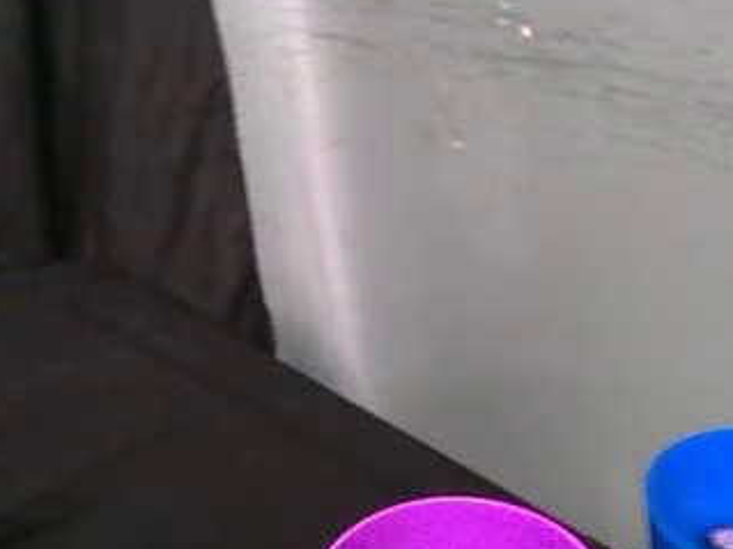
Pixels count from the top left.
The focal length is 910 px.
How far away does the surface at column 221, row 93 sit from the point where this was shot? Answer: about 87.8cm
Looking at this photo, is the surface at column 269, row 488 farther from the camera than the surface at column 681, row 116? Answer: no
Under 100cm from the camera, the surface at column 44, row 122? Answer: yes
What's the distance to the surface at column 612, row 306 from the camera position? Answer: about 76.7cm
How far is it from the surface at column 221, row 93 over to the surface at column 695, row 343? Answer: about 49.0cm
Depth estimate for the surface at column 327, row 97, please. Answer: about 99.1cm
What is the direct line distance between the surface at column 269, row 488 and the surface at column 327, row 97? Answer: about 56.3cm
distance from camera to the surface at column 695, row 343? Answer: about 70.9cm
